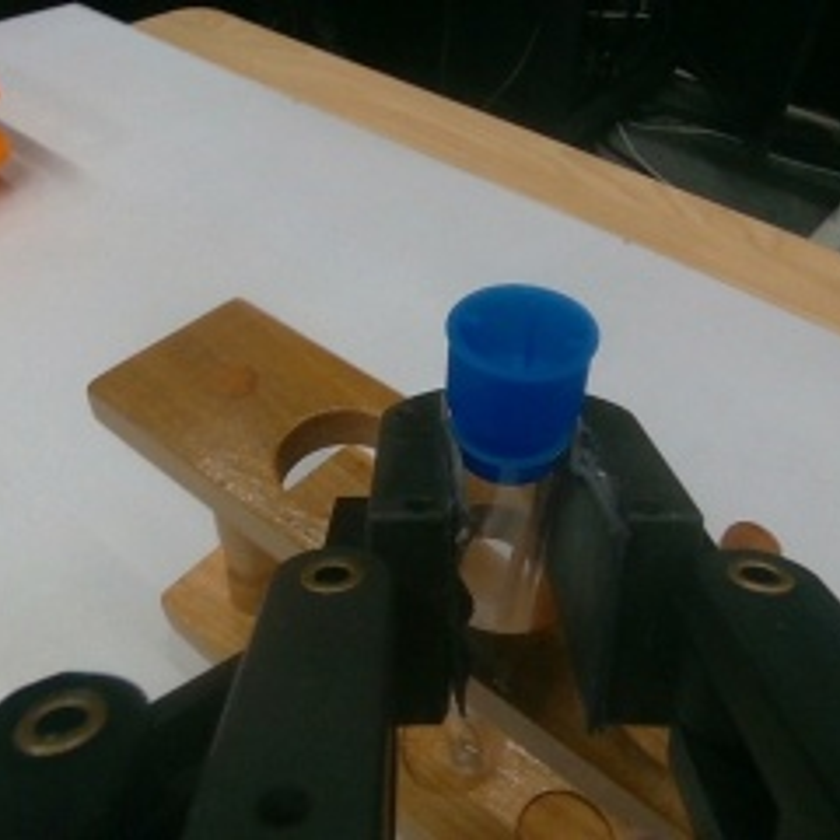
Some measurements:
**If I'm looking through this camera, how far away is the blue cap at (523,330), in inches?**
around 2.8 inches

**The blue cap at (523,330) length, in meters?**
around 0.020 meters

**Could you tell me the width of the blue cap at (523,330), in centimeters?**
around 1.2 centimeters

